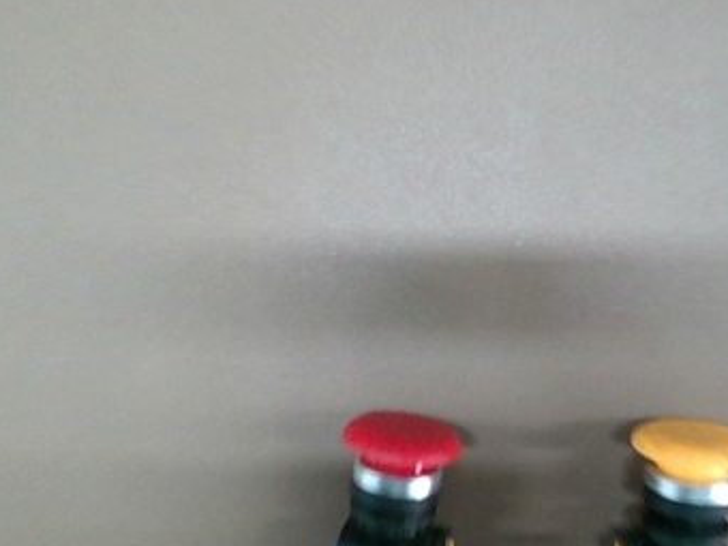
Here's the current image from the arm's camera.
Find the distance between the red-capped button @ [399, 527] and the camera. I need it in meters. 0.259 meters.
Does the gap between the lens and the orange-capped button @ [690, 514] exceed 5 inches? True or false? True.
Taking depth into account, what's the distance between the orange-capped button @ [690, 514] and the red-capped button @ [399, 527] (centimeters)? 9.2 centimeters.
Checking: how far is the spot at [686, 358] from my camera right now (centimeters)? 26.9 centimeters.
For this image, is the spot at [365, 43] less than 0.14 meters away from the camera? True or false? False.
